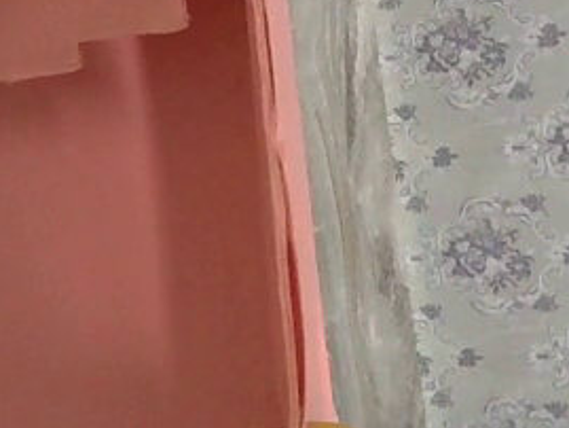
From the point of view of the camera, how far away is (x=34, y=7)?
0.090 m

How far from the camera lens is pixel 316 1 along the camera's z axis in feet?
1.186

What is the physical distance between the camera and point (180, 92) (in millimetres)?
136

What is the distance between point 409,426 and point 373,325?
6.9 cm

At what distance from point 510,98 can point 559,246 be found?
0.083m

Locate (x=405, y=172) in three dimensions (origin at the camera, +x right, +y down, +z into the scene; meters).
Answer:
(0.069, -0.024, 0.474)

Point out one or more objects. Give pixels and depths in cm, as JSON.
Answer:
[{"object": "paper box", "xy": [7, 284], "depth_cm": 13.9}]

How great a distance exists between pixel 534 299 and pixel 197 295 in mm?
351

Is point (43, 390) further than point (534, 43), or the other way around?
point (534, 43)

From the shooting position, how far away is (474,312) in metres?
0.472

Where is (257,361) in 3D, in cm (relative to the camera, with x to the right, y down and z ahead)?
(-0.5, 2.4, 14.0)

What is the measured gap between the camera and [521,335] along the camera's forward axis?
0.463m

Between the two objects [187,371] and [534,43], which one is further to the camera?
[534,43]

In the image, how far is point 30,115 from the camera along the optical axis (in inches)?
5.35

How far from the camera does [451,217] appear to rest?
1.530 feet

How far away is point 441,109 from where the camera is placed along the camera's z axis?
0.457 meters

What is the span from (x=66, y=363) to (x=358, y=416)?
0.828 ft
